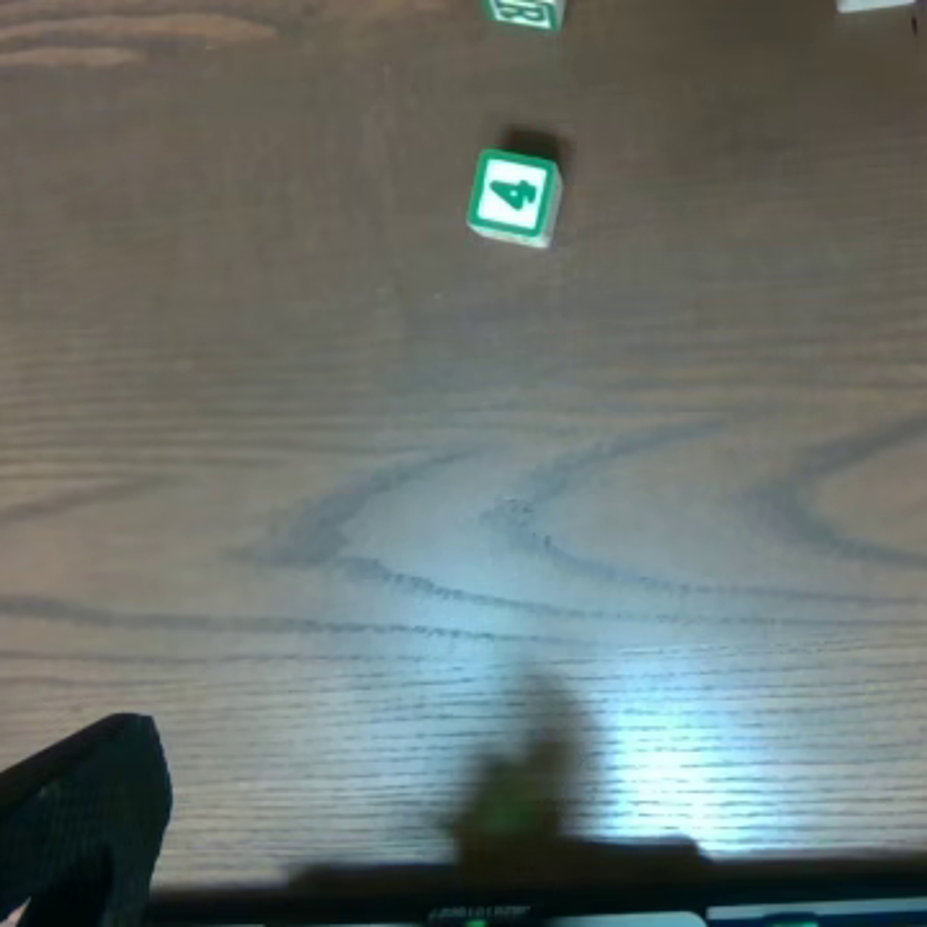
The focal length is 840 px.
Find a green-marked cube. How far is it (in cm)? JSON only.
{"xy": [521, 184], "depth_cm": 31.6}
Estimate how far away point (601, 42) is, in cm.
33.5
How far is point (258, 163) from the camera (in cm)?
35.6
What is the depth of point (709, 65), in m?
0.33
